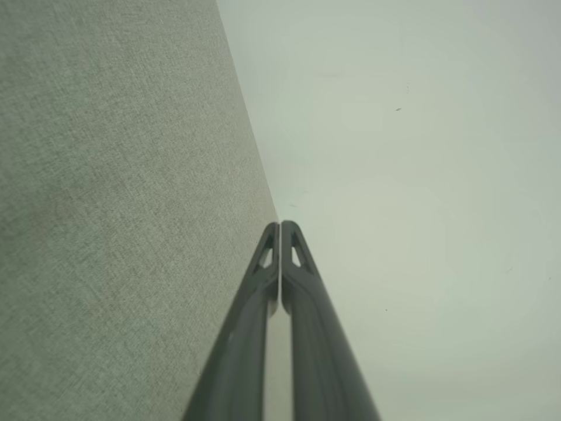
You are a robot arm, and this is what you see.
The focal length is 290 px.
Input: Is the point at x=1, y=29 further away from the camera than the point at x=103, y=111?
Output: Nope
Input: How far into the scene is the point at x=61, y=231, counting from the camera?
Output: About 14.3 cm
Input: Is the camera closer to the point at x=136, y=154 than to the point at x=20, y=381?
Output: Nope
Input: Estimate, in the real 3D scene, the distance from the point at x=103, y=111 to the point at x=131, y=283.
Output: About 11.2 cm
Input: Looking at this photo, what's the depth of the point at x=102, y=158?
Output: About 17.3 cm
